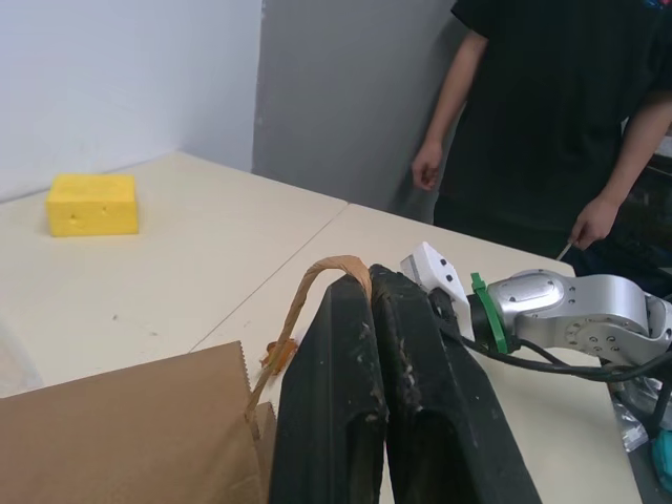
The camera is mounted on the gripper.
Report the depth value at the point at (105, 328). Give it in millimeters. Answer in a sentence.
The depth is 386 mm.
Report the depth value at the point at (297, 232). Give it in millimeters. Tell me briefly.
Approximately 624 mm.
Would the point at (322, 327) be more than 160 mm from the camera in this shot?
no
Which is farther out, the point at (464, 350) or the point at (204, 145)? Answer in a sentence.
The point at (204, 145) is the farther one.
